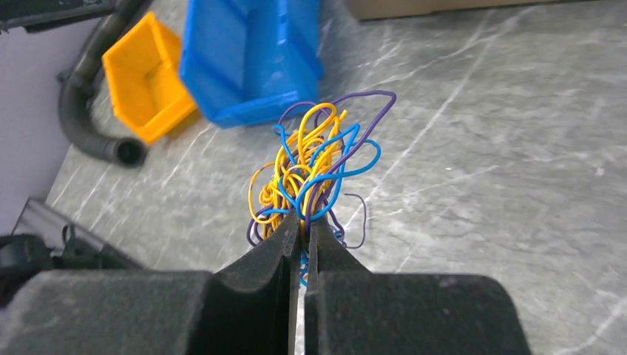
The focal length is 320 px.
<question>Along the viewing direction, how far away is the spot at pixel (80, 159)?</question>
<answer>62.8 centimetres.</answer>
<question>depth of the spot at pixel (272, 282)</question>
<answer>6.6 centimetres.</answer>
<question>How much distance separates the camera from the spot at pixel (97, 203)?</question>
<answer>57.3 centimetres.</answer>
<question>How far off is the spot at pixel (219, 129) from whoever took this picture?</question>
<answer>49.6 centimetres.</answer>
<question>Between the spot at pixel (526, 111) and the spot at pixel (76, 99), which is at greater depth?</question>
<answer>The spot at pixel (76, 99).</answer>
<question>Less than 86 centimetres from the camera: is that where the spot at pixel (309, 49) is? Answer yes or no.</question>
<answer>Yes.</answer>
